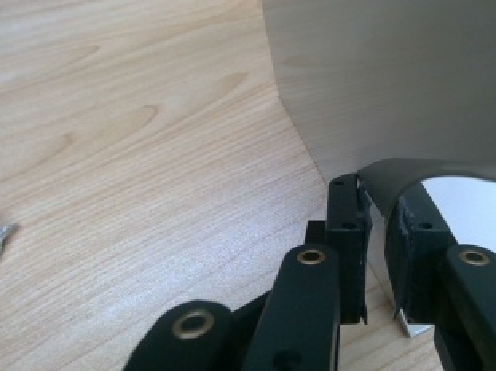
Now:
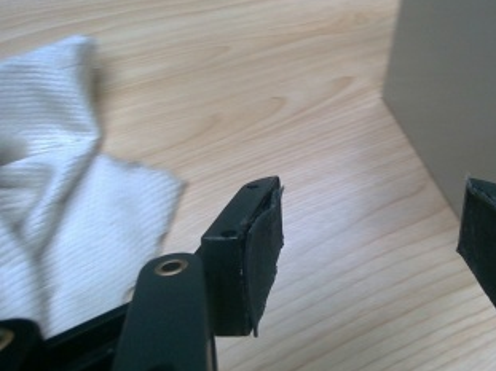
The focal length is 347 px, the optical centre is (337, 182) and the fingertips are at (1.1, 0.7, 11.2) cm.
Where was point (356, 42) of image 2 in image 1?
[256, 29]
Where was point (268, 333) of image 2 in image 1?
out of view
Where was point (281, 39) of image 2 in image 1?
[165, 32]
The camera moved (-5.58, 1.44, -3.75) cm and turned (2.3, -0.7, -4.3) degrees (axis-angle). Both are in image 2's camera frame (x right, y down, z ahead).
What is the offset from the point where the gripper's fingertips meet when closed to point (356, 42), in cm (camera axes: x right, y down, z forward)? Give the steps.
Same point in image 1: (256, 29)
Lens distortion: small
Without the rotation = (256, 29) rotated by (-2.3, 0.7, 4.3) degrees = (273, 40)
Shift in x = 273 - 356 = -83 px
Pixels from centre = 273 - 337 = -64 px
Depth = (focal length * move right - pixels from centre * move ahead) / shift = (347 * (-5.58) - (-64) * (-3.75)) / (-83) = (-1936.26 - 240) / (-83) = -2176.26 / (-83) = 26.2 cm
Right of the camera = (x - centre x) * depth / focal length = (356 - 337) * 26.2 / 347 = 1.4 cm
Down from the camera = (y - centre y) * depth / focal length = (42 - 182) * 26.2 / 347 = -10.6 cm
Offset = (right, down, depth) - fingertips = (1.4, -10.6, 26.2) - (1.1, 0.7, 11.2) = (0.3, -11.3, 15.0) cm
Between the fingers? no
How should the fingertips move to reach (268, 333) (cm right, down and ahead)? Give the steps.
Same point in image 1: out of view, so can't triangulate
Depth by eye ~ 15.1 cm
Right of the camera = (x - centre x) * depth / focal length = (268 - 337) * 15.1 / 347 = -3.0 cm
Down from the camera = (y - centre y) * depth / focal length = (333 - 182) * 15.1 / 347 = 6.6 cm
Offset = (right, down, depth) - fingertips = (-3.0, 6.6, 15.1) - (1.1, 0.7, 11.2) = (-4.1, 5.9, 3.9) cm
Between the fingers? no
